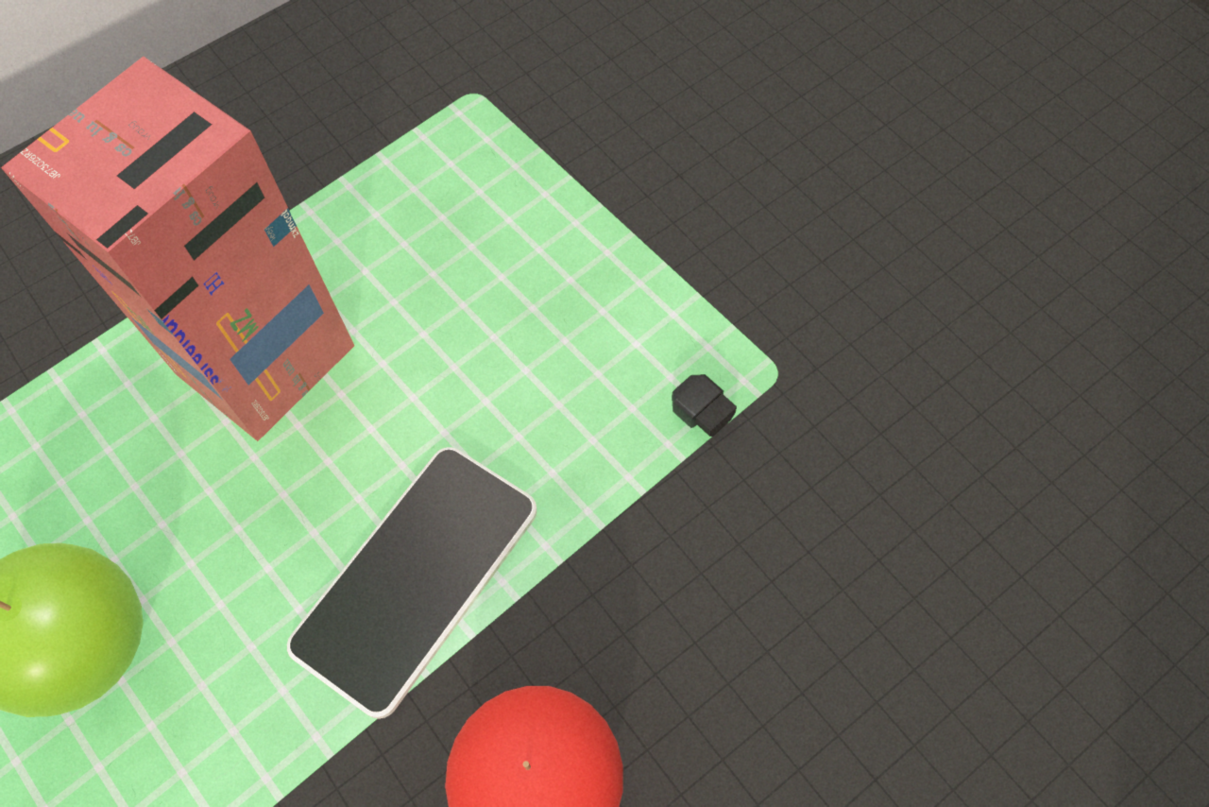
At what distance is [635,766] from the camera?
521 mm

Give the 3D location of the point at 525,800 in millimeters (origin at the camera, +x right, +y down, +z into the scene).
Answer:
(-34, 169, 446)

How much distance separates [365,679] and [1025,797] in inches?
13.08

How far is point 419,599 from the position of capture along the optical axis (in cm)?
55.2

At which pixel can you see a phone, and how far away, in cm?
(412, 582), 55.6 cm

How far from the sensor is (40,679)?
1.584 feet

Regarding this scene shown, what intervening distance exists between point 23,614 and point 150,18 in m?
0.581

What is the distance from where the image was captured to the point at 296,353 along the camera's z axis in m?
0.583

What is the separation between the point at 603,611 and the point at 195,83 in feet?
1.531

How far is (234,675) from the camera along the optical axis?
54.5cm

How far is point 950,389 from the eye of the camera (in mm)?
608

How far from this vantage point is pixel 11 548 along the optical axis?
0.578 metres

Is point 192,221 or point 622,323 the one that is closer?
point 192,221

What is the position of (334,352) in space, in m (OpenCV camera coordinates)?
(-0.158, -0.030, 0.615)

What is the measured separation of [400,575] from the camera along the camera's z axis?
1.831 feet

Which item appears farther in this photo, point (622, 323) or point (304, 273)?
point (622, 323)

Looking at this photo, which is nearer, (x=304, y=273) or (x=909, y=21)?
(x=304, y=273)

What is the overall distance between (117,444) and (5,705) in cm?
16.4

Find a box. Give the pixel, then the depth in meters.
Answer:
(189, 242), 0.465 meters
